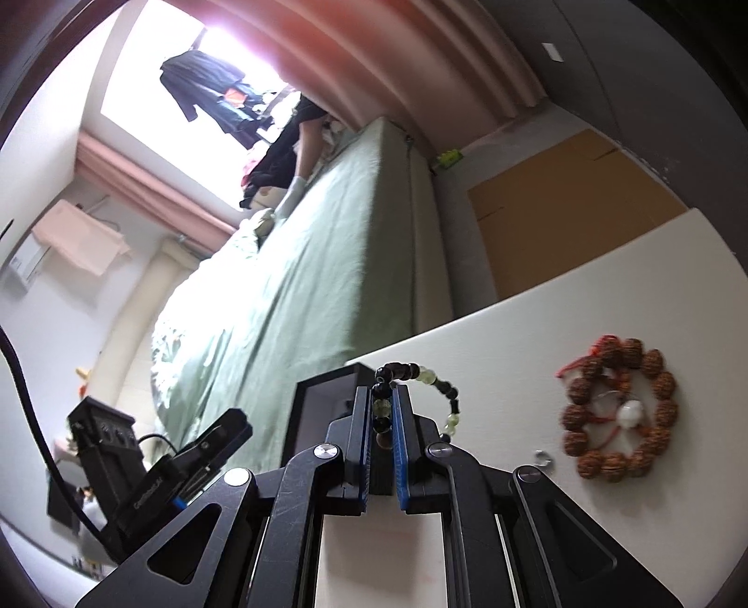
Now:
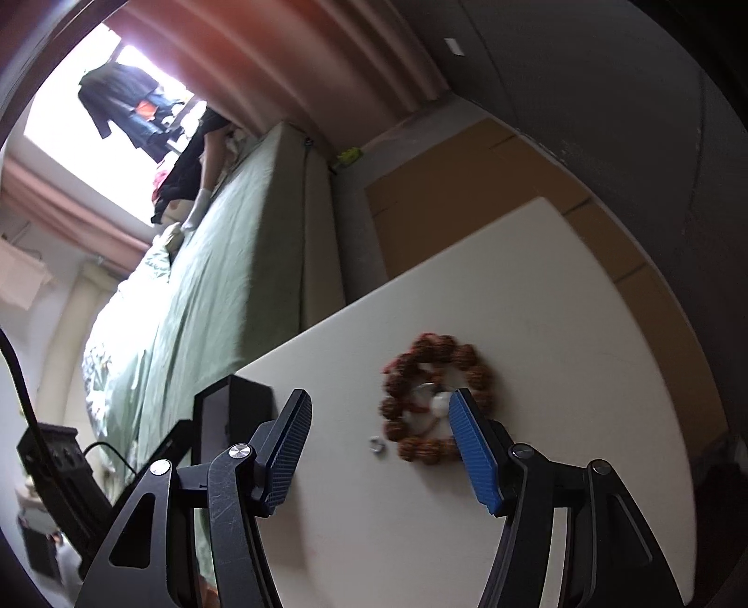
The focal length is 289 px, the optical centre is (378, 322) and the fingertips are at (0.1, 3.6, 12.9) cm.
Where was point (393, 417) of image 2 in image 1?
[576, 427]
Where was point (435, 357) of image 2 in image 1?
[624, 361]
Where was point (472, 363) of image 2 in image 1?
[660, 370]
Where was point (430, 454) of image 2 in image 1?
[618, 470]
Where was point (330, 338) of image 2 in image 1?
[483, 333]
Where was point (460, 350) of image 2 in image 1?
[649, 355]
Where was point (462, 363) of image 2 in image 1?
[652, 369]
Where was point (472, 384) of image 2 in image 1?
[658, 393]
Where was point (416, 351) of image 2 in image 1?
[604, 354]
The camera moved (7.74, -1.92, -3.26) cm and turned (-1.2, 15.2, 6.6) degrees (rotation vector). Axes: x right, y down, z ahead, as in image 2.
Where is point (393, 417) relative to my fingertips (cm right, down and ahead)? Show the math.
Same point in image 1: (576, 427)
Lens distortion: too large to triangulate
Depth ≈ 20.1 cm
Right of the camera ≈ 1.1 cm
Down from the camera ≈ 6.9 cm
Offset = (right, down, depth) − fingertips = (1.1, 6.9, 20.1) − (0.1, 3.6, 12.9) = (1.0, 3.3, 7.2) cm
Between the fingers? no
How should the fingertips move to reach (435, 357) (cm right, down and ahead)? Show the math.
Same point in image 1: (624, 361)
Lens distortion: too large to triangulate
Depth ≈ 20.4 cm
Right of the camera = (x − centre x) × depth ÷ focal length = (435 − 378) × 20.4 ÷ 289 = 4.0 cm
Down from the camera = (y − centre y) × depth ÷ focal length = (357 − 322) × 20.4 ÷ 289 = 2.5 cm
Offset = (right, down, depth) − fingertips = (4.0, 2.5, 20.4) − (0.1, 3.6, 12.9) = (3.9, -1.1, 7.5) cm
Between the fingers? no
